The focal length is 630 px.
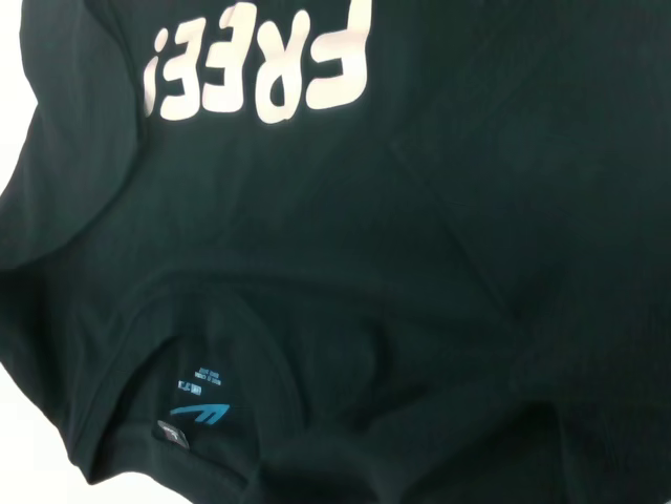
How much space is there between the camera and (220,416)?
296 mm

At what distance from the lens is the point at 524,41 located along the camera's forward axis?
0.698ft

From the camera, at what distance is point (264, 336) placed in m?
0.283

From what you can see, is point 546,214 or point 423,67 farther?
point 423,67

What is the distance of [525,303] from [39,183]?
366mm

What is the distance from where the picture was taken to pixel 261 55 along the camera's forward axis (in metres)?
0.304

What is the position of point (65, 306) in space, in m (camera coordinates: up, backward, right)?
(-0.033, -0.407, -0.176)

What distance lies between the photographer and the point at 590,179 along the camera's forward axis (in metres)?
0.194

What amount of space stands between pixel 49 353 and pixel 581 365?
13.57 inches

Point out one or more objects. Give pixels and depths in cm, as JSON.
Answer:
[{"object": "collar", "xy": [127, 348], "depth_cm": 35.6}]

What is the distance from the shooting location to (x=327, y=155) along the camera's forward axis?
268 mm

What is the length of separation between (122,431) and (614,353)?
0.267 m

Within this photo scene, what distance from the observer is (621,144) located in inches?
7.43

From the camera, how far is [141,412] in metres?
0.339

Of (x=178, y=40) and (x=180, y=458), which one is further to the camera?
(x=178, y=40)

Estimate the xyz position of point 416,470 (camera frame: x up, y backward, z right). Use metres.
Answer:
(-0.076, -0.224, 0.026)

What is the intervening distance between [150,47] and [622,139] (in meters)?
0.281
